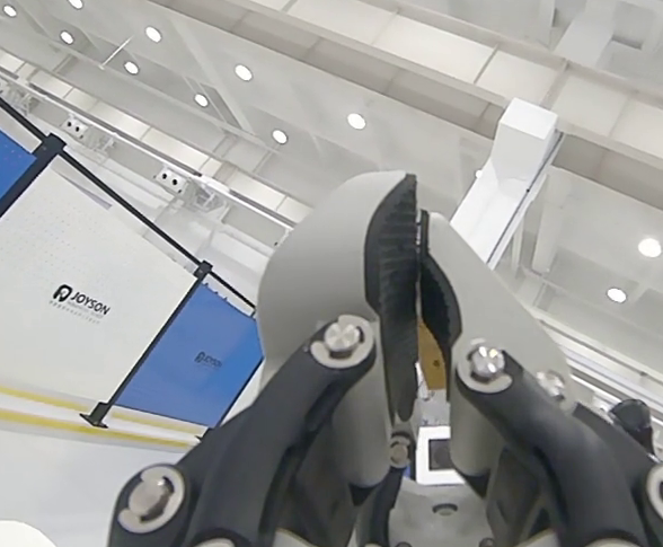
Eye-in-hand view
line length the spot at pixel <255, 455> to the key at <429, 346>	2.2 in
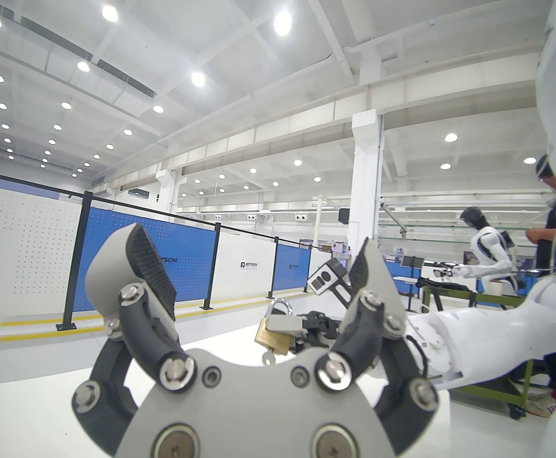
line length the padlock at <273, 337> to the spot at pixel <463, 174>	327.3 in
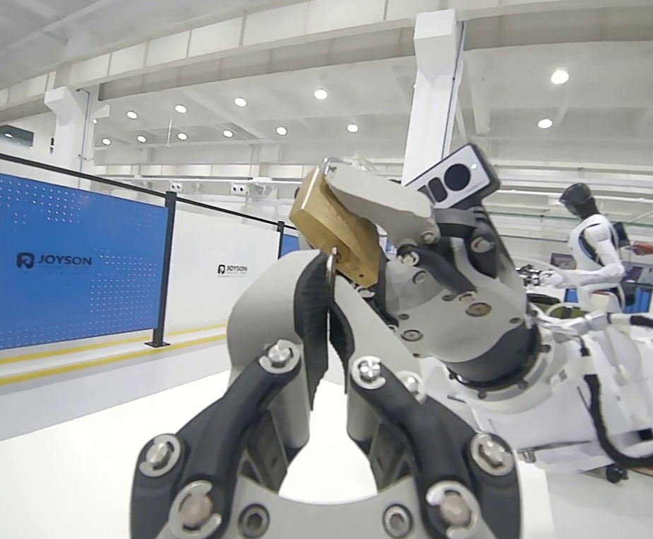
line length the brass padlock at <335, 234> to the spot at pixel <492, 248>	2.8 in
